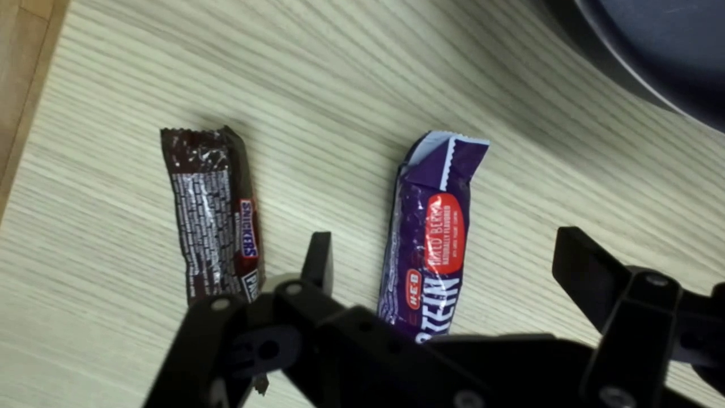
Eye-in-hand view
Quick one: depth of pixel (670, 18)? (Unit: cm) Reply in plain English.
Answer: Its depth is about 18.8 centimeters.
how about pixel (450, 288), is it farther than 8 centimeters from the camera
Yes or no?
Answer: yes
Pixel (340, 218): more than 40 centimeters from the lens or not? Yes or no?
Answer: no
